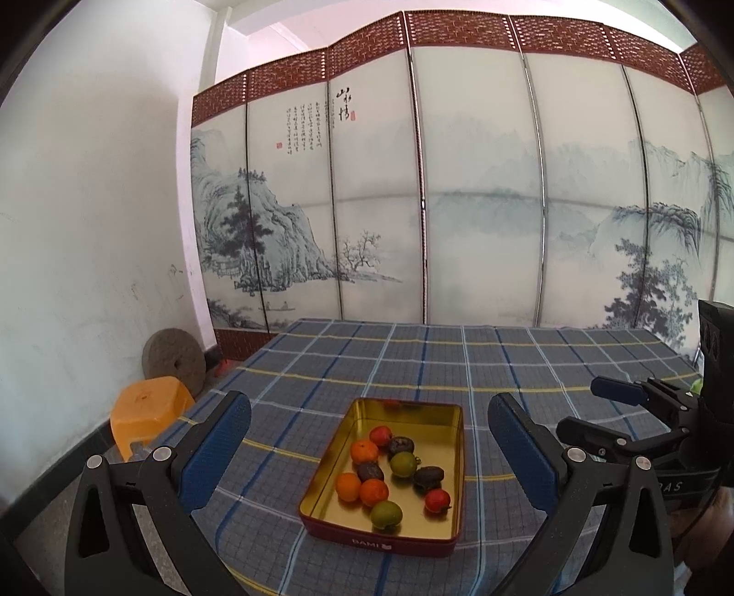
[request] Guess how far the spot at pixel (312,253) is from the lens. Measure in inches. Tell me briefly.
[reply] Seen from the camera, the spot at pixel (312,253) lies at a depth of 56.0 in.
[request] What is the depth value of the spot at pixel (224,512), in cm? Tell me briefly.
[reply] The distance from the camera to the spot at pixel (224,512) is 26.4 cm.
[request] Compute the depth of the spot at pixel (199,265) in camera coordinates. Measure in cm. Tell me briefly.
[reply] Along the camera's viewing axis, the spot at pixel (199,265) is 161.0 cm out.
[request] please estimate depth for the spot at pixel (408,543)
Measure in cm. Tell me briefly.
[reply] Measured from the camera, the spot at pixel (408,543) is 20.5 cm away.
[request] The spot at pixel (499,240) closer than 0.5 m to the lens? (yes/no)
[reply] No.
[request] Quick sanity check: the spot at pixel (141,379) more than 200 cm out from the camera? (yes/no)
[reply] No.
